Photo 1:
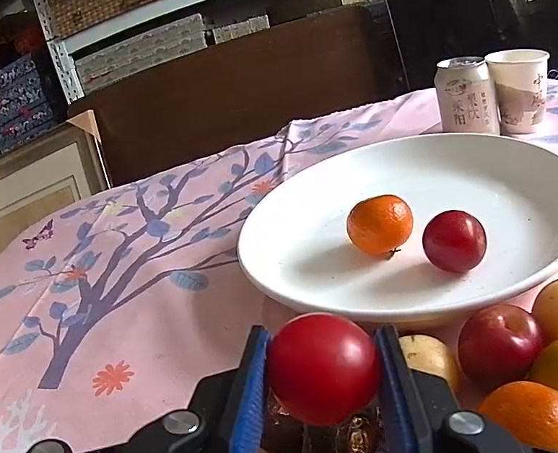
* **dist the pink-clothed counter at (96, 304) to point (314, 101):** 940 millimetres.
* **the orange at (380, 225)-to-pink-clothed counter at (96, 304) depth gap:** 89 millimetres.
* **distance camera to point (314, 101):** 1177 millimetres.
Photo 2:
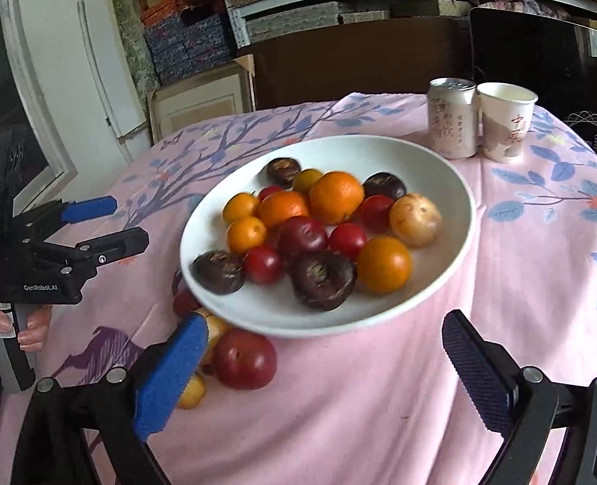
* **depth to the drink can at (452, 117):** 269 millimetres.
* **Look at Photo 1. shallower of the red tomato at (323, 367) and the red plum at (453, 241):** The red tomato.
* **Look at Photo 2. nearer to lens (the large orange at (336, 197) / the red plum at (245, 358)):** The red plum.
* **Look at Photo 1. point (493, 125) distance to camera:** 421 millimetres.
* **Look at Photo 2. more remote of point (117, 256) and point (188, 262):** Point (188, 262).
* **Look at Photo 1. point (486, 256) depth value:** 265 millimetres.
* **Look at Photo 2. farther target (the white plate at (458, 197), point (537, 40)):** Point (537, 40).
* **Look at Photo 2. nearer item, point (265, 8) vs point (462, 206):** Point (462, 206).
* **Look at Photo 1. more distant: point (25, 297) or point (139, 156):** Point (139, 156).
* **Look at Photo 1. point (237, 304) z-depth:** 312 millimetres.
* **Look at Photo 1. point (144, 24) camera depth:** 1144 millimetres.
